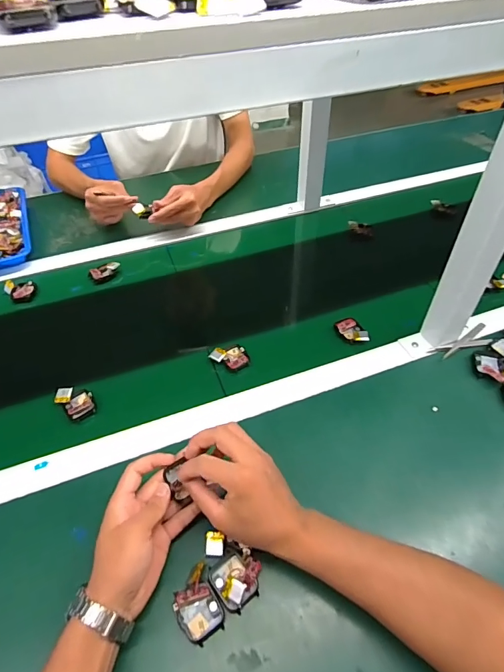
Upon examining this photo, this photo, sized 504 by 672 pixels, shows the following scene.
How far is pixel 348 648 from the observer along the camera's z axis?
37.0 centimetres

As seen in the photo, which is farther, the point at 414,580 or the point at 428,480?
the point at 428,480

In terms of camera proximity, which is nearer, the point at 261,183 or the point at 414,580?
the point at 414,580

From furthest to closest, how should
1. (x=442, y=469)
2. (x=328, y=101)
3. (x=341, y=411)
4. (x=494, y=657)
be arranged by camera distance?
(x=328, y=101)
(x=341, y=411)
(x=442, y=469)
(x=494, y=657)

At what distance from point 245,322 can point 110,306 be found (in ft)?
1.411

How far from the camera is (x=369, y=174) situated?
3.350 feet

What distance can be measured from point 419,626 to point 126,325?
1114mm

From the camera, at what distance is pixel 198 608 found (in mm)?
389

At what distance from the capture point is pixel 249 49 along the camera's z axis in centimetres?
27.0

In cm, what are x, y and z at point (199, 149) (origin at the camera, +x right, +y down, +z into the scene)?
(-13.6, -48.2, 100.3)

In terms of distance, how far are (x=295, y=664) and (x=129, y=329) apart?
1055 mm

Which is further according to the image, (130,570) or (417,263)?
(417,263)

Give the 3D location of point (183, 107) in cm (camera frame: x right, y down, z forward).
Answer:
(-5.1, -17.0, 28.7)

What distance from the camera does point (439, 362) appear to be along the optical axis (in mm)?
572

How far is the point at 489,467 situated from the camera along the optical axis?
0.474m

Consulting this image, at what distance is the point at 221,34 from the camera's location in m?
0.264

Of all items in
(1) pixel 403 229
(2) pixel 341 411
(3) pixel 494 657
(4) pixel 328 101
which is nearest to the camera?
(3) pixel 494 657

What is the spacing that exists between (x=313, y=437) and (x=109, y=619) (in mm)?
283

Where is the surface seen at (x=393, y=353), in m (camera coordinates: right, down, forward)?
(0.207, 0.025, 0.586)

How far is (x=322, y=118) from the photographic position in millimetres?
717

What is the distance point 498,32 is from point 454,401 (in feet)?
1.319

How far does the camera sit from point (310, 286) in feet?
3.323

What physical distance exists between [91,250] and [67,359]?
58.1 centimetres
